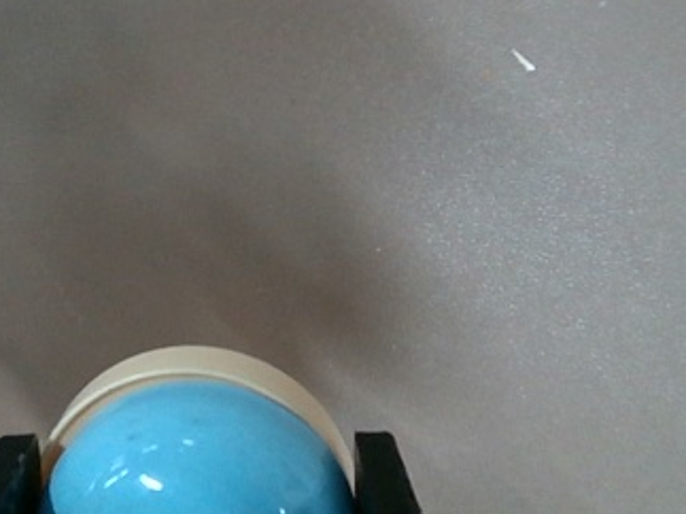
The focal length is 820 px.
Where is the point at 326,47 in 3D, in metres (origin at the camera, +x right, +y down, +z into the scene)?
(-0.004, -0.047, 0.182)

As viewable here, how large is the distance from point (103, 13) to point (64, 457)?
0.097 meters

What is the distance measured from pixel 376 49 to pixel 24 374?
0.114 metres

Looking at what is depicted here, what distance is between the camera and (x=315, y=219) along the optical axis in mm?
191

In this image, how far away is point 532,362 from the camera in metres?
0.200

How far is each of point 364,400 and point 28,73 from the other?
11.0 centimetres

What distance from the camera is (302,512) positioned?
0.452 ft

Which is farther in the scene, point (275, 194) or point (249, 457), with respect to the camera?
point (275, 194)

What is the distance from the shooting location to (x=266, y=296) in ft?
0.637

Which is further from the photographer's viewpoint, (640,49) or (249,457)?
(640,49)

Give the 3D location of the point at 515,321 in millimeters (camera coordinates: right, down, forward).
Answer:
(39, 14, 198)

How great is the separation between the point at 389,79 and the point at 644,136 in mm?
58

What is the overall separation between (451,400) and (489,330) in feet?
0.063

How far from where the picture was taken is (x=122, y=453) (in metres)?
0.135

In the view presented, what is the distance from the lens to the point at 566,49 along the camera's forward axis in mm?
184

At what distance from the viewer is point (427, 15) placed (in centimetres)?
18.1

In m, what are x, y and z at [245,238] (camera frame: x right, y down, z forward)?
(-0.023, -0.004, 0.191)

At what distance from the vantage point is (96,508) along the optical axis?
13.2 centimetres

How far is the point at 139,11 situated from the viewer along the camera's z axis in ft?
0.584

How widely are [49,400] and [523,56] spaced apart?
13.8cm
